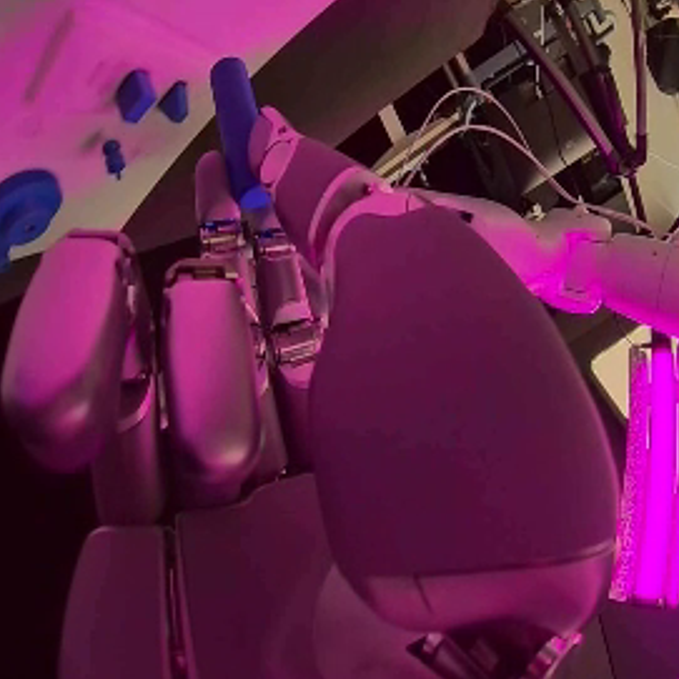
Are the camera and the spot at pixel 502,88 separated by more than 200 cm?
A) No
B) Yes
A

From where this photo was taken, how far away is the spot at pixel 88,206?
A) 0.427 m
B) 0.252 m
B

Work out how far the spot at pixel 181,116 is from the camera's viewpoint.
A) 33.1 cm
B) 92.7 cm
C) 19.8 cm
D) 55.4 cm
C

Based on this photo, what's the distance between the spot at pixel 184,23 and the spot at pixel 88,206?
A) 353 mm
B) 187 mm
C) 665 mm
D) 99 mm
B

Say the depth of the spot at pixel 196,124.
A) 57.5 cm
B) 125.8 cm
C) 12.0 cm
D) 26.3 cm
D

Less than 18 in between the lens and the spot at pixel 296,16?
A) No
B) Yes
B

